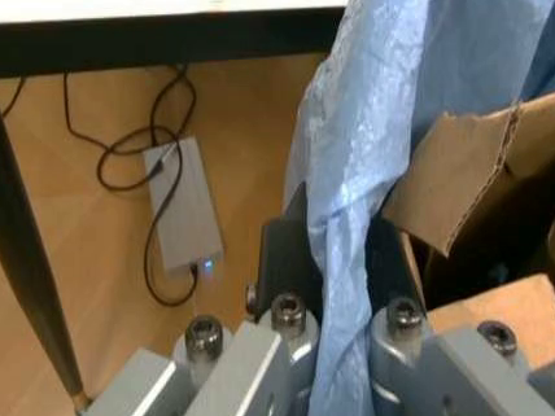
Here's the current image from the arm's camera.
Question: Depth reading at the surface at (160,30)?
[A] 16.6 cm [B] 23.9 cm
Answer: [B]

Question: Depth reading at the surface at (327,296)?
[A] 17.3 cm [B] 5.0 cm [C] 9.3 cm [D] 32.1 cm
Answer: [C]

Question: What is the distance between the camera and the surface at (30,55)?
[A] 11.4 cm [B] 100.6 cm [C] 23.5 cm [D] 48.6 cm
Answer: [C]

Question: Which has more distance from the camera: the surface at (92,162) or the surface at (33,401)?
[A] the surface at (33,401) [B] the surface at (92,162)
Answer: [B]

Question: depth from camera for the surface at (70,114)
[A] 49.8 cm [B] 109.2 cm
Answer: [B]

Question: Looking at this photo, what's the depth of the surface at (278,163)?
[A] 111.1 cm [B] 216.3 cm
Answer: [A]

